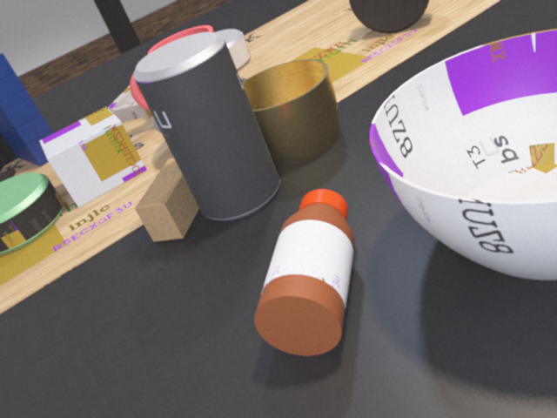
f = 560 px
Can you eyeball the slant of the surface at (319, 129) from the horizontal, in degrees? 83
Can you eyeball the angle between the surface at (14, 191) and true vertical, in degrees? 90
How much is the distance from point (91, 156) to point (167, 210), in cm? 14.4
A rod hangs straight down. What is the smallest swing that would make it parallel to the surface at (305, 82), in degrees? 3
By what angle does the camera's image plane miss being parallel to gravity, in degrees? 32
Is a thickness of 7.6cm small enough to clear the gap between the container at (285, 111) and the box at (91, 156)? yes
